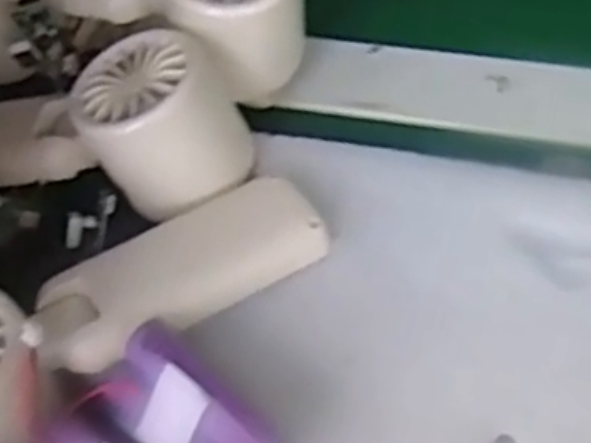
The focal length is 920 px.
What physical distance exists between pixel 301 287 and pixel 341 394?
0.146ft

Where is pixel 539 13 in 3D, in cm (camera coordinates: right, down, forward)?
(16.3, -13.7, 63.4)

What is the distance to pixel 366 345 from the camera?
32.6 centimetres

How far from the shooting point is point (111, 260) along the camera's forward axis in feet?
1.093

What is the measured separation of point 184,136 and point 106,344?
3.19 inches

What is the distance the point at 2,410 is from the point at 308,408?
102mm

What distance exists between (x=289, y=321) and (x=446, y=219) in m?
0.072

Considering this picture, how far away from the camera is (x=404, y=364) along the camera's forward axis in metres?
0.322

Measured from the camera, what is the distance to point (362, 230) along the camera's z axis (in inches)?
13.83

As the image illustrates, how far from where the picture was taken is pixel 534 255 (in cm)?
33.8

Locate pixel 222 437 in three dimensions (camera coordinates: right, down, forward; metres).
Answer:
(-0.023, 0.068, 0.284)

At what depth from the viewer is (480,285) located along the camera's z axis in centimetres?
33.4

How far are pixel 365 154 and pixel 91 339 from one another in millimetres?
133

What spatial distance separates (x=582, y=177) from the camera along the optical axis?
36.2cm

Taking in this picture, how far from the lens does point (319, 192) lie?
362 mm

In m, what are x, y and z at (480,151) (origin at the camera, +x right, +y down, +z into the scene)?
(0.076, -0.028, 0.381)

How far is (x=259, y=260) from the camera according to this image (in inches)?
13.22
